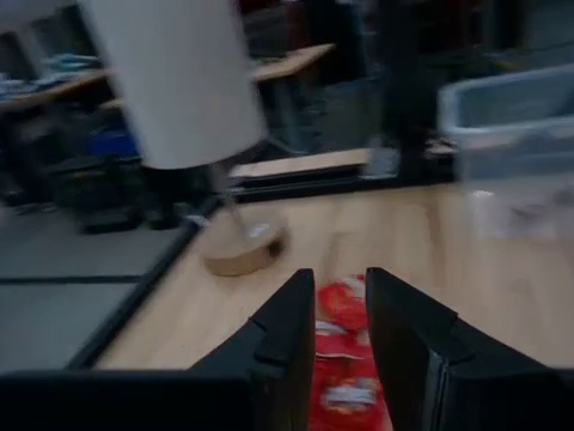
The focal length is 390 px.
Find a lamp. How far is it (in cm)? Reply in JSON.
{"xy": [170, 42], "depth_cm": 40.1}
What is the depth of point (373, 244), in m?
0.52
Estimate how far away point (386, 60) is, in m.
0.55
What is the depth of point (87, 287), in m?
2.29
